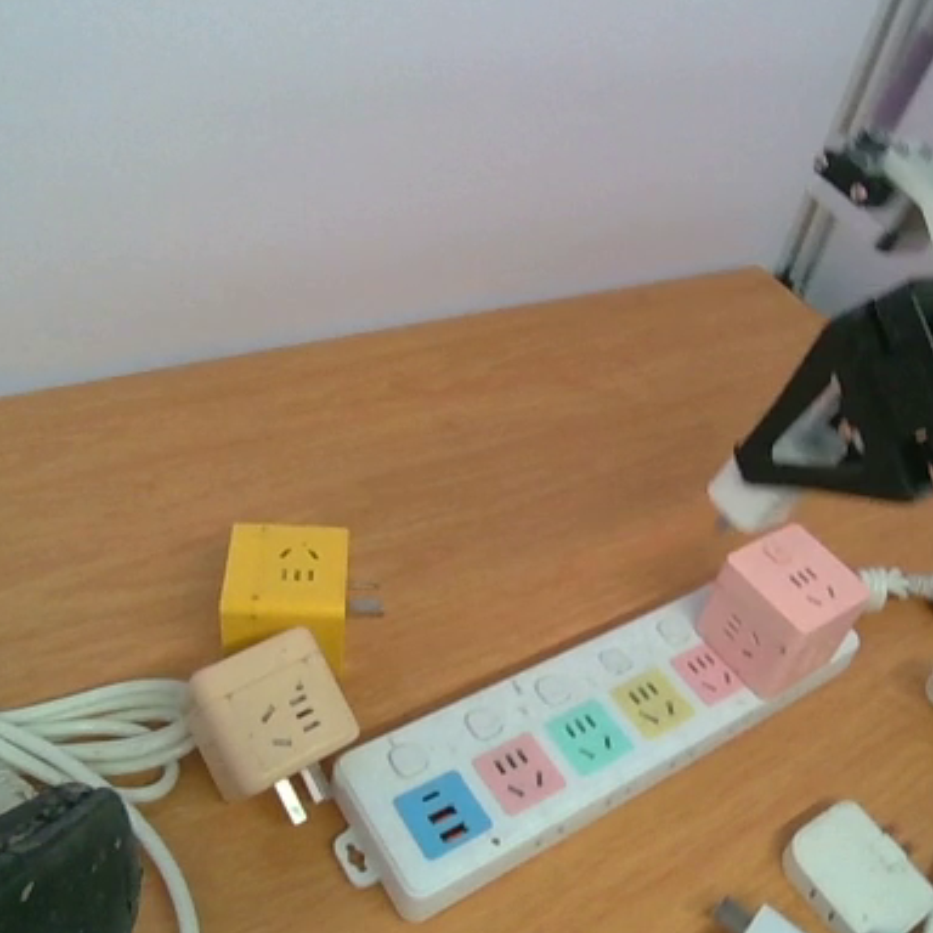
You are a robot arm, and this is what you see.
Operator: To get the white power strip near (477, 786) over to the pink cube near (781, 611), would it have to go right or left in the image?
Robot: right
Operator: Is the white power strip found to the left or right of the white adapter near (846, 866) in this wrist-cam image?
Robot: left
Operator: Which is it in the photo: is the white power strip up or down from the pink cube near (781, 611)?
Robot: down
